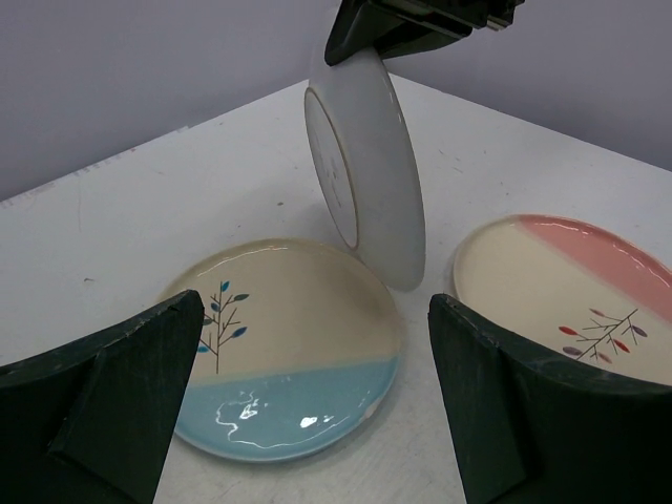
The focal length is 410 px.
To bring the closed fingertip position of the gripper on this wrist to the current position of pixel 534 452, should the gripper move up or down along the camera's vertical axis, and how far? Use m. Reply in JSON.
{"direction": "down", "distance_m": 0.018}

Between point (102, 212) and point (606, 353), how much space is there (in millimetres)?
506

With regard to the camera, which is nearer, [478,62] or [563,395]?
[563,395]

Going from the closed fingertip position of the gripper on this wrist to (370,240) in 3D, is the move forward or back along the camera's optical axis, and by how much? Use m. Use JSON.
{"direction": "forward", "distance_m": 0.126}

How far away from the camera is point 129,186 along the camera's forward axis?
0.487 meters

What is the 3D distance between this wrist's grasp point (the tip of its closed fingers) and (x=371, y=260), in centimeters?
15.0

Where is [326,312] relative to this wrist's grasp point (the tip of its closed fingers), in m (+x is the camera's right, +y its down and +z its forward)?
(0.004, 0.032, 0.206)

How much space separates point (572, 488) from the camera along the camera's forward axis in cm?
6.5

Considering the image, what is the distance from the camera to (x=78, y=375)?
0.079 m

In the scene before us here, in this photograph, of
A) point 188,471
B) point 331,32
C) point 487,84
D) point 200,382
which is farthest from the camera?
point 487,84

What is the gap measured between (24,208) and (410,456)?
1.551ft

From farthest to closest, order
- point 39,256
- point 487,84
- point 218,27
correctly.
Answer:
point 487,84, point 218,27, point 39,256

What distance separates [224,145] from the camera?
55.4cm

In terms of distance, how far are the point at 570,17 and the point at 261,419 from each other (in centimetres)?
63.8

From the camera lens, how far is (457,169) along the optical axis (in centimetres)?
52.1

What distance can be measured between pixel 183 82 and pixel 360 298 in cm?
42.1

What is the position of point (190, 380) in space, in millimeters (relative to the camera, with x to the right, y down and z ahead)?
(-103, 93, 307)

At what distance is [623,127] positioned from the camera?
0.575 meters

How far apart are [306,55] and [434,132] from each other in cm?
28.3

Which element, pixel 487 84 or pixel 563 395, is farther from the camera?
pixel 487 84

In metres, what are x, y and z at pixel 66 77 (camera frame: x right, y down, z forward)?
(-0.302, -0.206, 0.470)

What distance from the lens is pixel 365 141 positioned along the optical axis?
240mm

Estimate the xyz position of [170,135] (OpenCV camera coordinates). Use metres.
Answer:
(-0.219, -0.167, 0.571)

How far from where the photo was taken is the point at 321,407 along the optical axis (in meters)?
0.295

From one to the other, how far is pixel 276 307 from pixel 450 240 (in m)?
0.197

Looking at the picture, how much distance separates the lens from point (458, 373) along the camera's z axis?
0.376ft

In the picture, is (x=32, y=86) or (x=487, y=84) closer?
(x=32, y=86)
